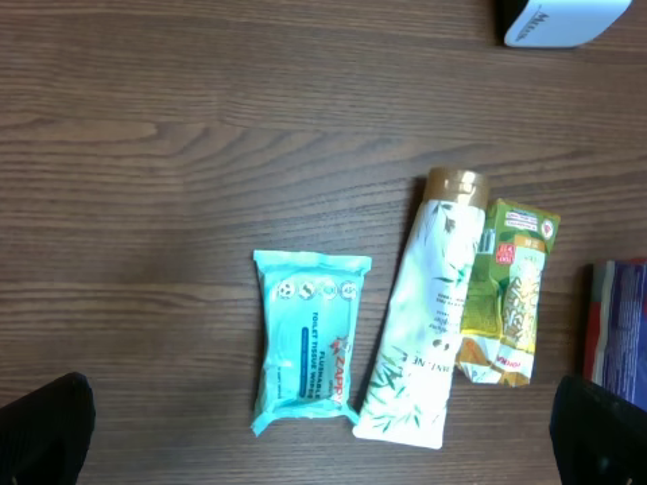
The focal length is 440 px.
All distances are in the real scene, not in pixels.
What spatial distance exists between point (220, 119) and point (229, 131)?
0.47 inches

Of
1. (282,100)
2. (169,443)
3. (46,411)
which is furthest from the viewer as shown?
(282,100)

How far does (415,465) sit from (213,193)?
0.265 metres

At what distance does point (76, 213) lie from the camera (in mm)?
318

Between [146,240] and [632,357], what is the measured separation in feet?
1.174

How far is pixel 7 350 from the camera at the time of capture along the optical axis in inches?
11.91

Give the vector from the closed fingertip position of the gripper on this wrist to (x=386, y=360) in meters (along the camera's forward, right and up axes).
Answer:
(0.226, 0.048, -0.052)

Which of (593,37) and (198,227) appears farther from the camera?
(593,37)

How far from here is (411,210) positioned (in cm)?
36.0

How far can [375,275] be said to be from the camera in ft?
1.150

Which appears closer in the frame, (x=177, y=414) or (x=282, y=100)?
(x=177, y=414)

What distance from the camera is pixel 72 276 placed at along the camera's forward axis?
31.4 cm

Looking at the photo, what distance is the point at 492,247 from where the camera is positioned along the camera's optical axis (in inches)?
12.78

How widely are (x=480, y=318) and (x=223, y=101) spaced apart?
25.8cm

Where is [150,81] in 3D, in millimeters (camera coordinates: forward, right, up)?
(335, -134, 125)

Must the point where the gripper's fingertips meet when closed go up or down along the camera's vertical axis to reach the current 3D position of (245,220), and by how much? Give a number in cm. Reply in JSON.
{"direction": "up", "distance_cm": 5.1}

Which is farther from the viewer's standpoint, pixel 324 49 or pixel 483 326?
pixel 324 49

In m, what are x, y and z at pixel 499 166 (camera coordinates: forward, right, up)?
(0.377, 0.150, 0.065)

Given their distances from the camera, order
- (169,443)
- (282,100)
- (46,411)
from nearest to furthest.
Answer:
1. (46,411)
2. (169,443)
3. (282,100)

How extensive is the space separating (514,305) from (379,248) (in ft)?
0.352

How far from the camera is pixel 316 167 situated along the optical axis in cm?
35.0

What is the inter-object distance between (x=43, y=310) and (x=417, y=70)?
34.7 centimetres

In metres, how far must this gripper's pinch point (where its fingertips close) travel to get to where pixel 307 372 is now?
0.225

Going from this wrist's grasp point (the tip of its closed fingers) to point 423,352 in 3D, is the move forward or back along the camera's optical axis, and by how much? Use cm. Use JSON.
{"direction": "forward", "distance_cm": 21.8}

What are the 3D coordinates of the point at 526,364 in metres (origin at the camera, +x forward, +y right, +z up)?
(0.319, 0.147, -0.089)

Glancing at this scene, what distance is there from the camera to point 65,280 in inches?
12.31

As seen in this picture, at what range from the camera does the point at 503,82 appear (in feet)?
1.262
